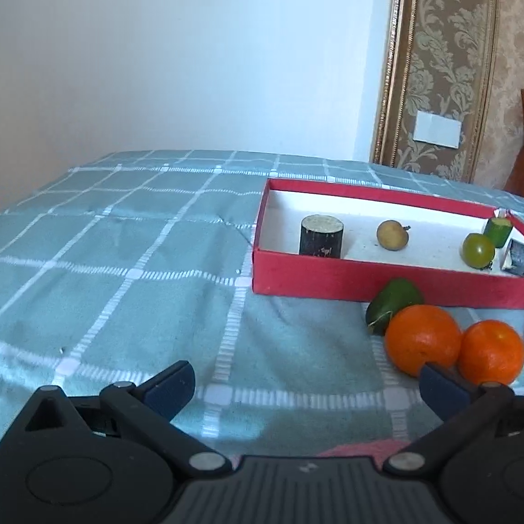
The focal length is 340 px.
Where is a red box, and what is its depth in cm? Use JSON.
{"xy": [439, 225], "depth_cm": 39.8}
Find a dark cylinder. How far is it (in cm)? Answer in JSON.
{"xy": [320, 240], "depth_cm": 25.6}
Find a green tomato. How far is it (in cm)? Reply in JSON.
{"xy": [477, 248], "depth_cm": 30.0}
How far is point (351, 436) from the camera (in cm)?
14.7
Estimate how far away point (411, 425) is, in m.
0.154
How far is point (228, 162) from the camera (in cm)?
57.1
